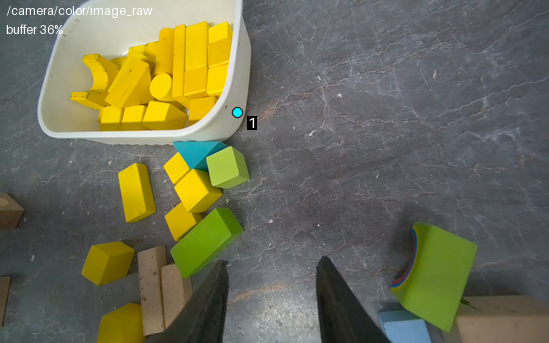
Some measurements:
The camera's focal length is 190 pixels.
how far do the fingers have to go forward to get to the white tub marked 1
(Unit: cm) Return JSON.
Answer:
{"estimate_cm": 13.7}
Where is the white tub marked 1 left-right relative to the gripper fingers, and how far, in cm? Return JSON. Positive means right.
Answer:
{"right_cm": -3.5}
